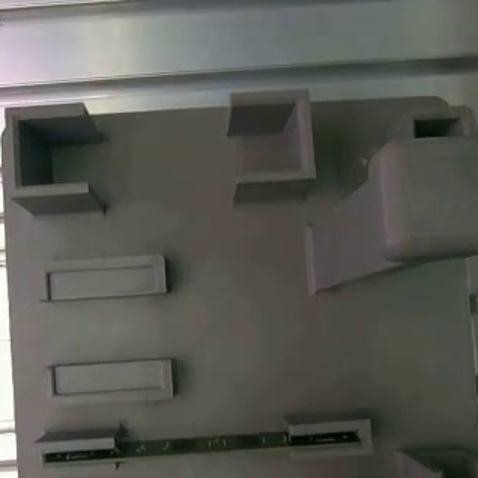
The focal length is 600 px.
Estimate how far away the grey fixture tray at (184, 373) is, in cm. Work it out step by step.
Actual size ~ 21.7 cm
Opposite edges: (11, 334), (468, 310)
Size in pixels = sqrt((468 - 11)**2 + (334 - 310)**2) = 458 px
Depth = focal length * actual size / size in pixels = 600 * 21.7 / 458 = 28.4 cm
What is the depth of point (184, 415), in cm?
27.7
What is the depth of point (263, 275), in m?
0.28
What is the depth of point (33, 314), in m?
0.28
